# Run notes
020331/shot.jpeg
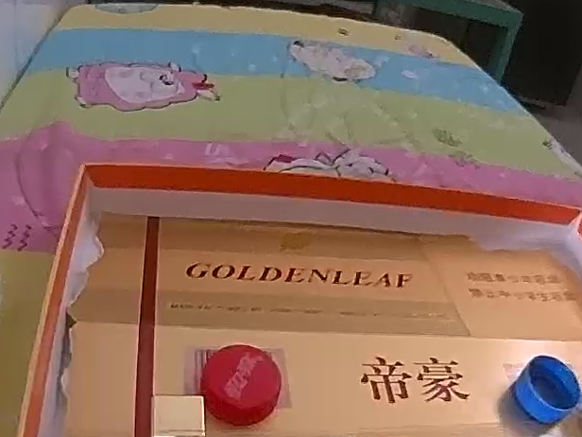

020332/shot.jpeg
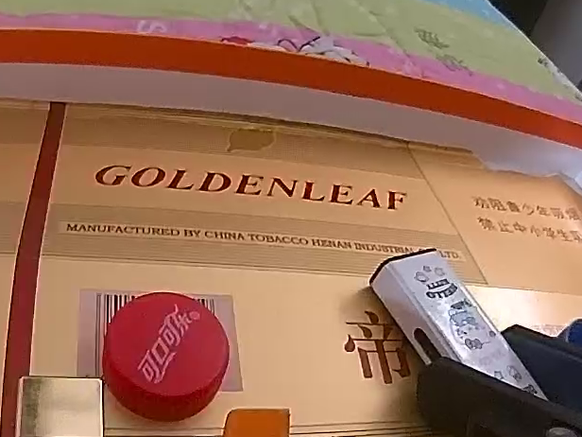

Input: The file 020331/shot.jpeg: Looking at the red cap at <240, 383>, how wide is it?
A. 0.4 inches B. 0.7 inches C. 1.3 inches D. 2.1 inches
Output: C. 1.3 inches
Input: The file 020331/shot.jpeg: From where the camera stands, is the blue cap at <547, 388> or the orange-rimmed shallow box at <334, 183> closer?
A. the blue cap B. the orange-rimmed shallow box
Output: A. the blue cap
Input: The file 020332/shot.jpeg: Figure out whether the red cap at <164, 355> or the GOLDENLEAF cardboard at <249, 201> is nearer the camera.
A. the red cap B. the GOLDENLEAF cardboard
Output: A. the red cap
